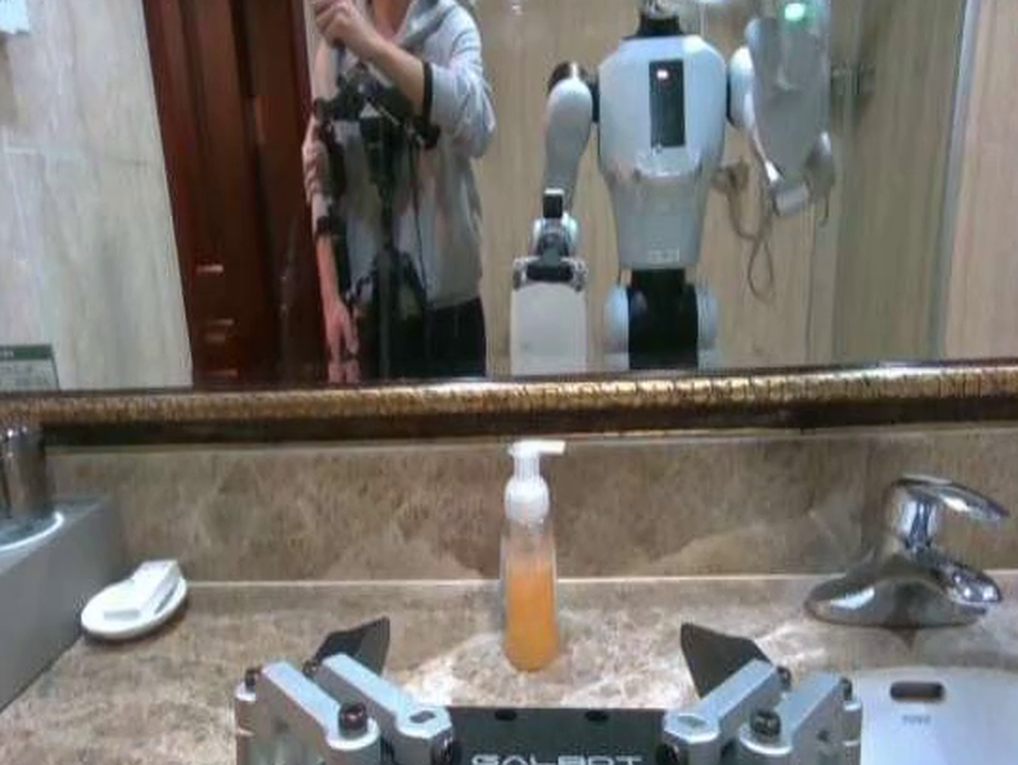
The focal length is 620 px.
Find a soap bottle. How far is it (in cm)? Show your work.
Pixel: (530, 561)
Endpoints: (500, 554), (555, 556)
Apparent size = sqrt((555 - 500)^2 + (556 - 554)^2) = 55 px
True size ≈ 4.4 cm
Distance = focal length * true size / apparent size = 620 * 4.4 / 55 = 49.6 cm
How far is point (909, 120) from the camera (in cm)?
209.8
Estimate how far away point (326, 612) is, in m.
0.576
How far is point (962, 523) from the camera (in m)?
0.578
